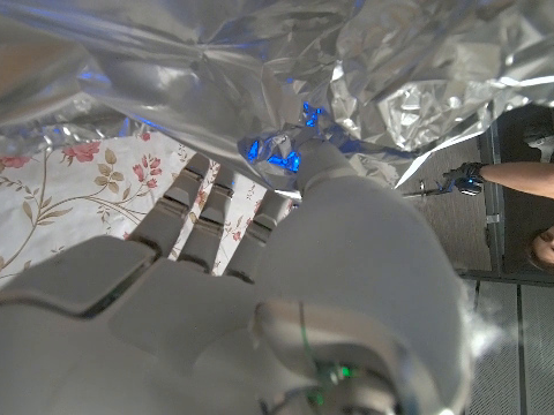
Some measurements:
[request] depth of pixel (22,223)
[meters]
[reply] ~0.361 m
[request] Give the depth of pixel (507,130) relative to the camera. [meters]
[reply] ~1.527 m
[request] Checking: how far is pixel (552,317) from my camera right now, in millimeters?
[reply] ~1520 mm
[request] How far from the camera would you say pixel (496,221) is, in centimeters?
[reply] ~173.1 cm
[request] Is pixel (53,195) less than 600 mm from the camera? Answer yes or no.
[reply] Yes
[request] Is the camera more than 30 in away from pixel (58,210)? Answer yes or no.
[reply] No
